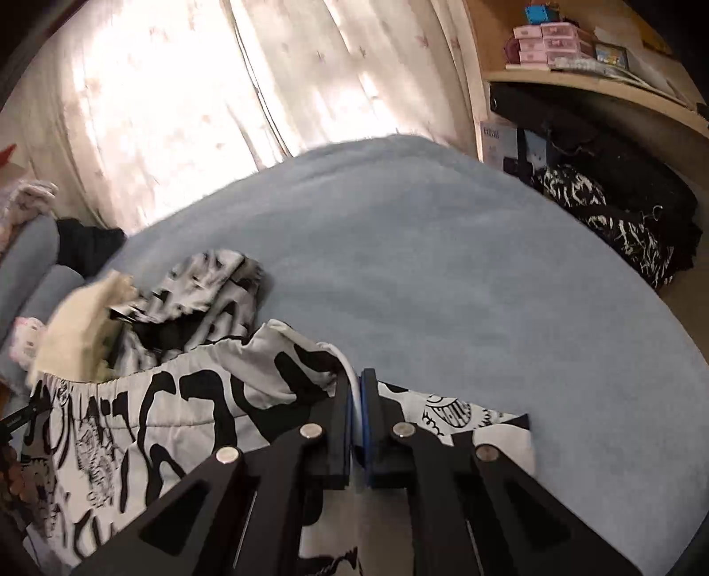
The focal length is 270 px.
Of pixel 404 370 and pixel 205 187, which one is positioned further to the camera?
pixel 205 187

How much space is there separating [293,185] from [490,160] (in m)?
0.82

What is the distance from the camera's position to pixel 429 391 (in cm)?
20.4

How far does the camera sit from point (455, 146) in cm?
88.8

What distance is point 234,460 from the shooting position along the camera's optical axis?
0.06 m

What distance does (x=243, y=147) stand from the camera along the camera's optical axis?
938 mm

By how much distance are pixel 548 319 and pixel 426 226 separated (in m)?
0.22

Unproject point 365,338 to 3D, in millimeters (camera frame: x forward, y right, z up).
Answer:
(261, 13, -32)

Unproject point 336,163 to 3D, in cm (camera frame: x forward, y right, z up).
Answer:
(72.6, -4.8, 42.2)

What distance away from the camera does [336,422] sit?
0.282ft

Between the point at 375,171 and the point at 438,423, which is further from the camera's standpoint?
the point at 375,171

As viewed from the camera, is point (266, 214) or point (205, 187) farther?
point (205, 187)

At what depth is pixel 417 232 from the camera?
37.1 cm

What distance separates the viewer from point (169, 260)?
1.849 feet

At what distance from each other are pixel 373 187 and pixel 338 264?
0.848 feet

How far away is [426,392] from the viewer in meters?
0.20

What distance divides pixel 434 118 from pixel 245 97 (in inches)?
29.85

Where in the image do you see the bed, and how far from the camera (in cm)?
(443, 274), 29.9 cm
